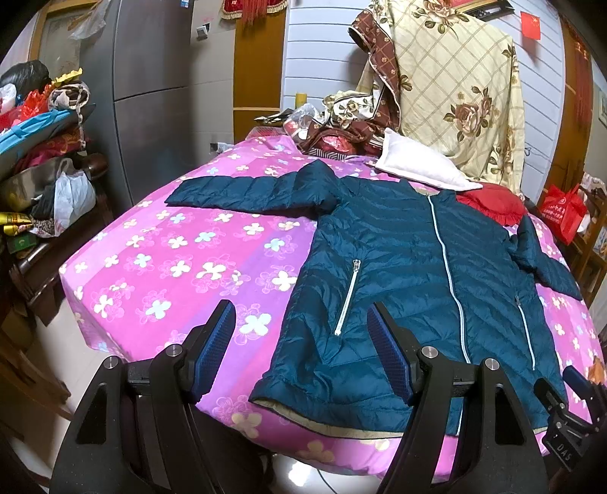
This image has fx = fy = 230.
How far away does the grey fridge located at 152,95 sit from the point where this was shot, in cm? Answer: 83.4 cm
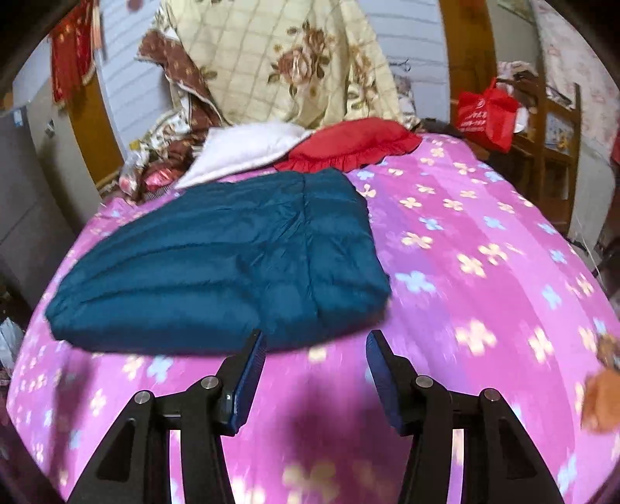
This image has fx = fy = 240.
How far away does the white pillow located at 248,149 sit from the point where this was shot, in cm? Answer: 60.1 cm
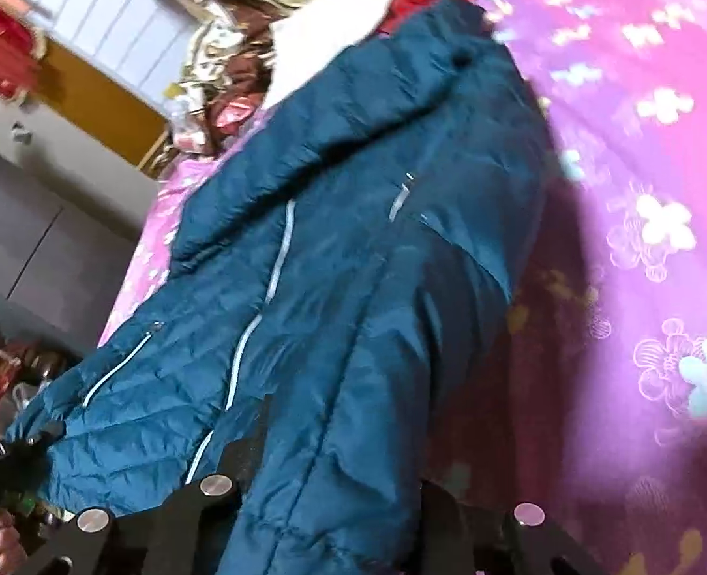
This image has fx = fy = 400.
How far away does point 410,27 sit from the point where this was shot, in cm? Answer: 36.2 cm
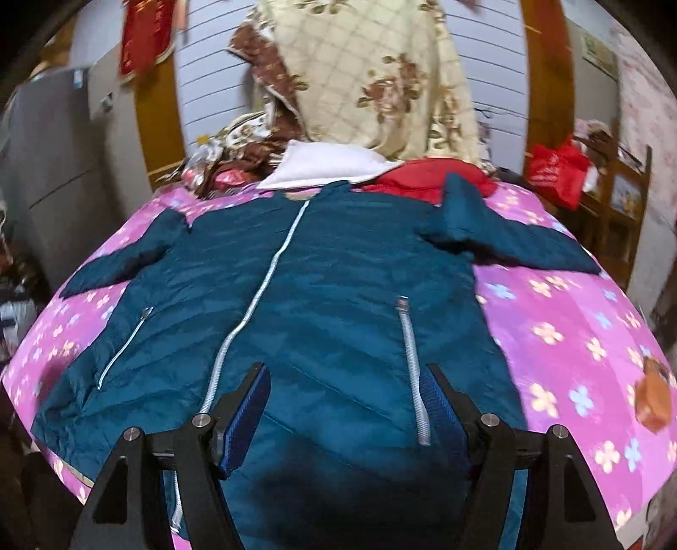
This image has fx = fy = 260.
How far away does the dark teal padded jacket located at 330,296 sit from the point where this was shot, in cm? Answer: 29.1 cm
